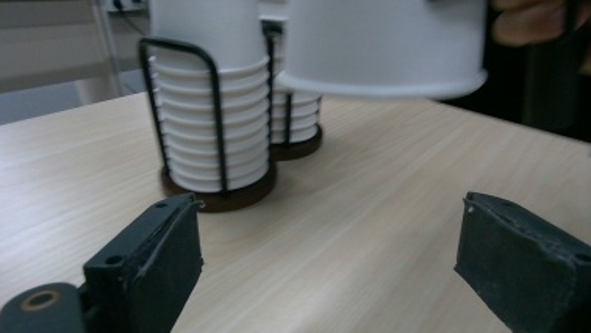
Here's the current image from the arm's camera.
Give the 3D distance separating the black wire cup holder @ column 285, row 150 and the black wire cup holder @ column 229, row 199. ~9.8 cm
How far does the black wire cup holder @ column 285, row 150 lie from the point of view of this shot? About 35.1 cm.
